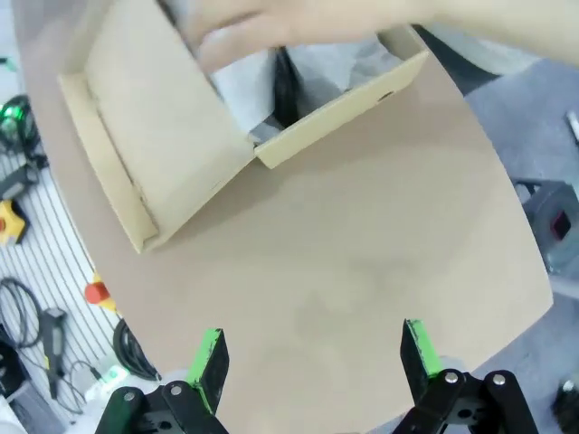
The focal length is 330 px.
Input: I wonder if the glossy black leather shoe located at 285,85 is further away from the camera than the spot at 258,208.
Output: no
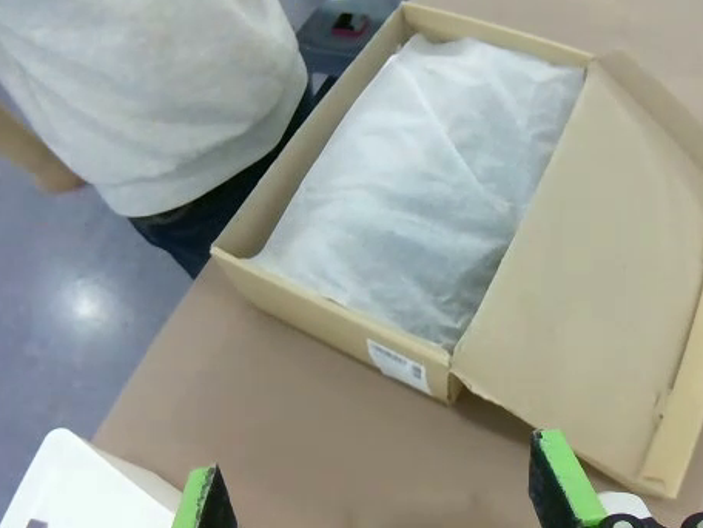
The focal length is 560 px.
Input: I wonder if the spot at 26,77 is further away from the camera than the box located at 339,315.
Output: yes
